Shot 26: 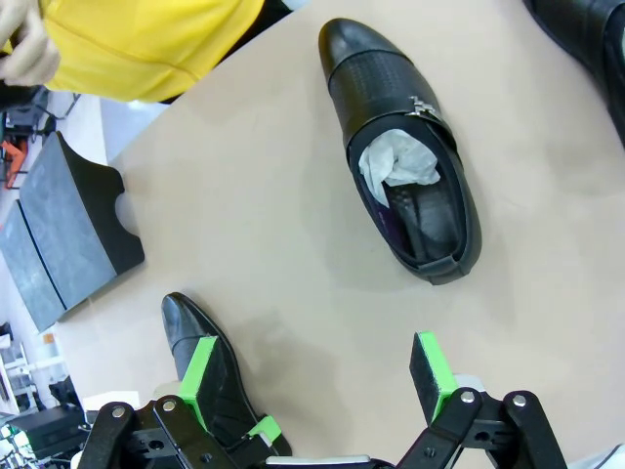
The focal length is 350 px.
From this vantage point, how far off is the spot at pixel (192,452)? roughly 7.2 cm
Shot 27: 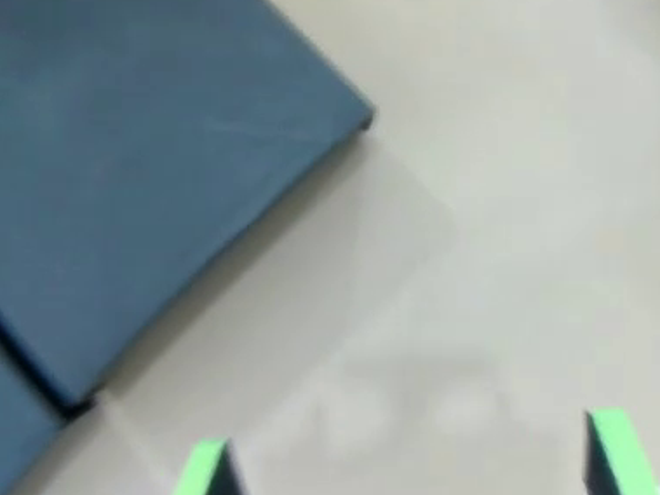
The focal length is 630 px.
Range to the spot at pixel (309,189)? roughly 37.2 cm
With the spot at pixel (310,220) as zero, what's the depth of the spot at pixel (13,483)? roughly -7.1 cm
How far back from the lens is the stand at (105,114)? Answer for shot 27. roughly 31.0 cm
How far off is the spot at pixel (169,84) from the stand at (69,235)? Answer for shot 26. roughly 28.3 cm
